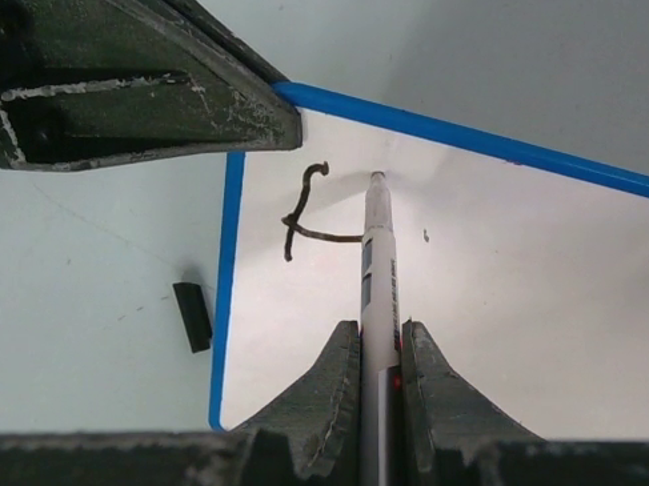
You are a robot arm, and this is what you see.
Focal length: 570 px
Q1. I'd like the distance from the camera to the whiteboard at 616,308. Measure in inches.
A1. 8.3

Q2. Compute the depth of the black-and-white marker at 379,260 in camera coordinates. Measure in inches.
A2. 6.3

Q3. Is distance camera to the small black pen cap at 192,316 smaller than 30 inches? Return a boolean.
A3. true

